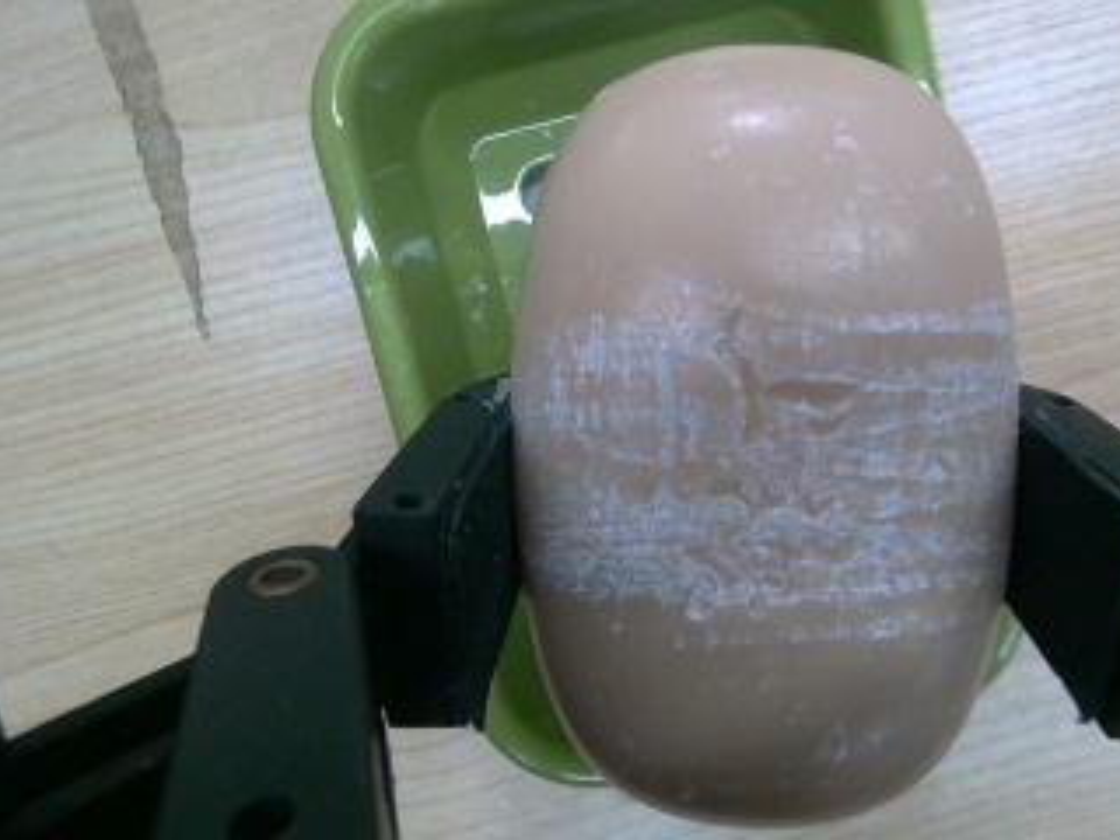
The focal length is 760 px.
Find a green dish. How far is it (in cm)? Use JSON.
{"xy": [456, 78], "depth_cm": 12.5}
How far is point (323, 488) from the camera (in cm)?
15.5
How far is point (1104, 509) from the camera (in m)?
0.071
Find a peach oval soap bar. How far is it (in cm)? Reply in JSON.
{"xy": [764, 397], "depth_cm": 7.0}
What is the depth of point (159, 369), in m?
0.153
